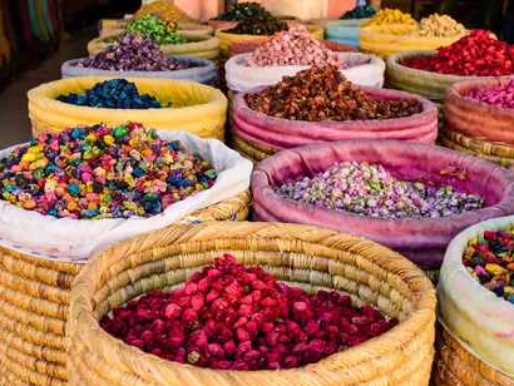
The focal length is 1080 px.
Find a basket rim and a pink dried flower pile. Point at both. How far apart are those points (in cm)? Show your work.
Basket rim: pixel (256, 380), depth ~ 128.7 cm
Pink dried flower pile: pixel (242, 322), depth ~ 145.9 cm
Gap in the image plane ~ 6.1 cm
Depth gap = 145.9 - 128.7 = 17.2 cm
Straight-line distance = sqrt(gap in the image plane**2 + depth gap**2) = sqrt(6.1**2 + 17.2**2) = 18.2 cm
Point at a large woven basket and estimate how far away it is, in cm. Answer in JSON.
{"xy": [41, 332], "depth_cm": 173.8}
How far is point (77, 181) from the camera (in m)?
1.787
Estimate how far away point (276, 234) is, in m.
1.660
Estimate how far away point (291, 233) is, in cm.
165.9
